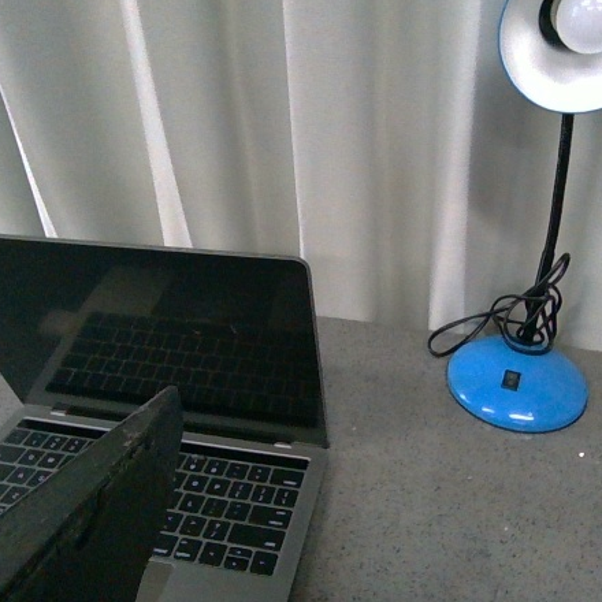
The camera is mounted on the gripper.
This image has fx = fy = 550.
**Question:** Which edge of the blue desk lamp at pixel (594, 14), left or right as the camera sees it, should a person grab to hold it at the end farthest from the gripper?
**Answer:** right

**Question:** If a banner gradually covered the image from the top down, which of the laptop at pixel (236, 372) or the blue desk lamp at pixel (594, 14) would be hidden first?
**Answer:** the blue desk lamp

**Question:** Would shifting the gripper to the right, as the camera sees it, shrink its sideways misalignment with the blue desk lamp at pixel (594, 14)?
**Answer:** yes

